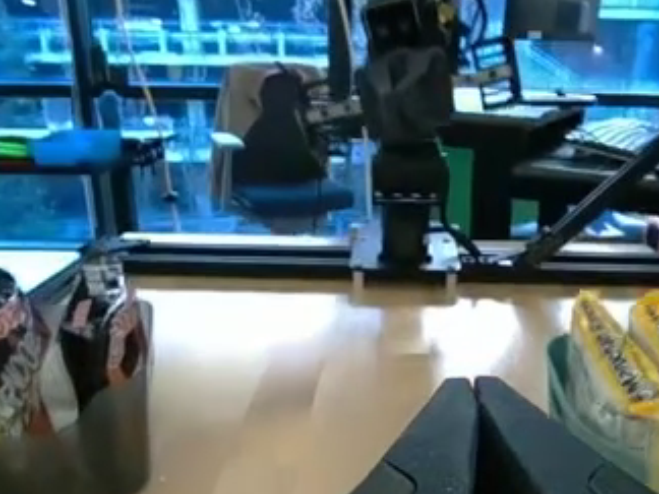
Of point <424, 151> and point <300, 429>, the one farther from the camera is point <424, 151>.
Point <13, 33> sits 11 ft from the camera.
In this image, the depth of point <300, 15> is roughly 11 ft.
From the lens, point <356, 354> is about 2 ft away.
